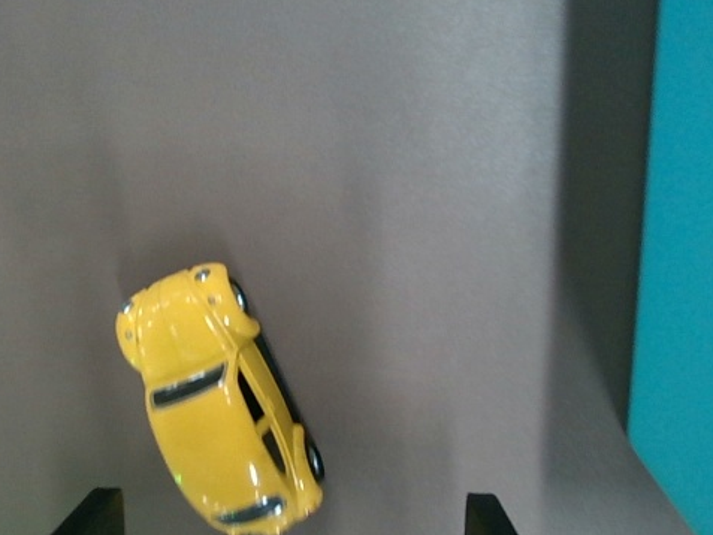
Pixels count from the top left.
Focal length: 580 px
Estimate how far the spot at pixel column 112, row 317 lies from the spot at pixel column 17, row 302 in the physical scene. 40 millimetres
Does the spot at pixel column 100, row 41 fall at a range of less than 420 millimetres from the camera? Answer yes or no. yes
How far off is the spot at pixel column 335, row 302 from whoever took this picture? 220 millimetres
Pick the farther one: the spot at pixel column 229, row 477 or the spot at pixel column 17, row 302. the spot at pixel column 17, row 302
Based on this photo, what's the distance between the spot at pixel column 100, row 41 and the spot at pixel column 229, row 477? 165 millimetres
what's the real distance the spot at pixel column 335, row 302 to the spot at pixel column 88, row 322 99 millimetres
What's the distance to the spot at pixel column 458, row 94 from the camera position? 209 millimetres
